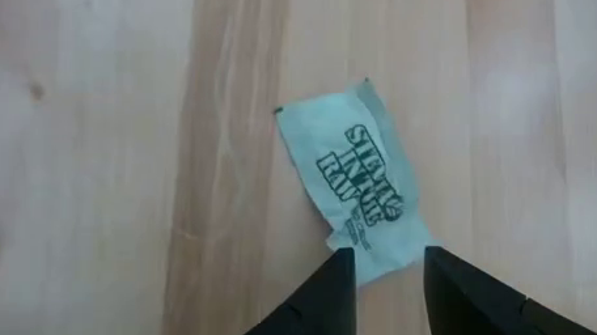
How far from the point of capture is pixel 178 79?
10.9cm

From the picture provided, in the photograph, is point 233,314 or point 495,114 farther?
point 495,114

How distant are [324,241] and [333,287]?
0.031 m

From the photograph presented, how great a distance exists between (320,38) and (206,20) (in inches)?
1.22

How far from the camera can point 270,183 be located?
110mm

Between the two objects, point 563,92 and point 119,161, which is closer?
point 119,161

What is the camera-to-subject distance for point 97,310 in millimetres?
94

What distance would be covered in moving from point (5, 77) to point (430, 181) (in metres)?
0.107

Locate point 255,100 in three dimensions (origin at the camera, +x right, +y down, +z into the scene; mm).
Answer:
(-11, -17, 113)

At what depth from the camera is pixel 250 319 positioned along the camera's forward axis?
0.333ft

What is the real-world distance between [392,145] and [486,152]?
35 mm

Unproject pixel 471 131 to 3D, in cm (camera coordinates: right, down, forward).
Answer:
(5.6, -1.2, 13.2)

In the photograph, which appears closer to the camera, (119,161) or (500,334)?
(500,334)

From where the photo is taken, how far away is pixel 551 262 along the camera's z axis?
13.1 cm

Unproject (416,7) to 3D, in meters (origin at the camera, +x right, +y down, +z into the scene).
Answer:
(0.038, -0.052, 0.135)

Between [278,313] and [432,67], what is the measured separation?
9.5 cm

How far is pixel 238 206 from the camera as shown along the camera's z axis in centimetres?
10.7

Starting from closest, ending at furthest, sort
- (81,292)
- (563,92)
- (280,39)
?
(81,292)
(280,39)
(563,92)

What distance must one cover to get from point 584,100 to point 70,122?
16.7cm

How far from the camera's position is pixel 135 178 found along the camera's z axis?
0.333 feet

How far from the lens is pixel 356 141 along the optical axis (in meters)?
0.118

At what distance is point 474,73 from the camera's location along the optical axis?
0.137 meters

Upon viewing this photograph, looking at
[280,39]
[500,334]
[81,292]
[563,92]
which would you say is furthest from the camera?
[563,92]
